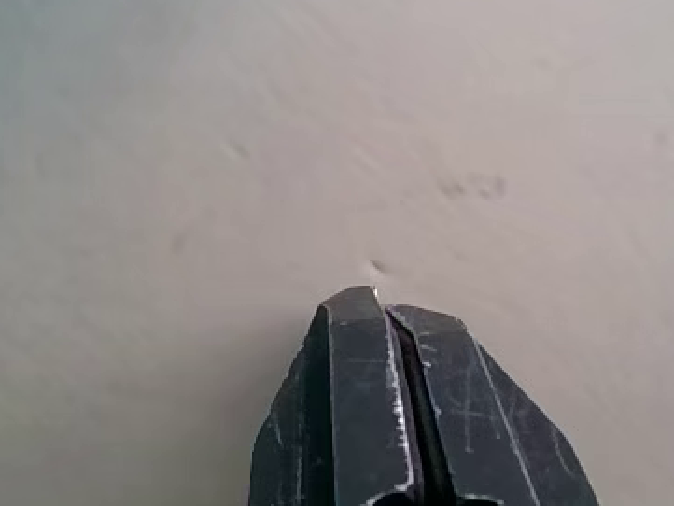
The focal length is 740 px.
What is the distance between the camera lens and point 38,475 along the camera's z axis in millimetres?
95

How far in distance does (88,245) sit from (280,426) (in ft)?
0.179

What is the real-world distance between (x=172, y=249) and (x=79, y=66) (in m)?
0.037

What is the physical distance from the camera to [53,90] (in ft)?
0.395

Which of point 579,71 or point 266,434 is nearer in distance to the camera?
point 266,434

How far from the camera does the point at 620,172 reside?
0.127 meters

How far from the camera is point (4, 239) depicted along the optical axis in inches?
4.29

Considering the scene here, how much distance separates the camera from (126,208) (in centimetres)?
11.4

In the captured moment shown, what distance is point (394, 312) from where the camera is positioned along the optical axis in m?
0.087

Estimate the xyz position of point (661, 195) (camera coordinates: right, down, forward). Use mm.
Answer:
(55, -10, 126)

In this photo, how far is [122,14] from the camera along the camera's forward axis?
5.03 inches

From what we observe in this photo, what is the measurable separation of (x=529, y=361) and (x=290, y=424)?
0.177ft

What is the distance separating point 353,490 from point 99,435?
0.051 m

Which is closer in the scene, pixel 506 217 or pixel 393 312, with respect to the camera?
pixel 393 312

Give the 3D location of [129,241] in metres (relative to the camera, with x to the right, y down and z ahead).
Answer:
(-0.031, -0.002, 0.111)

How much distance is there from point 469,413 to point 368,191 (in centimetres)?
5.8

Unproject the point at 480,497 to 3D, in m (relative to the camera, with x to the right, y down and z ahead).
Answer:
(0.012, 0.020, 0.060)

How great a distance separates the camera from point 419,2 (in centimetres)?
13.7

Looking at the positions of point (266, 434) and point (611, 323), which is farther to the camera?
point (611, 323)

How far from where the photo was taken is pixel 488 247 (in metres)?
0.119
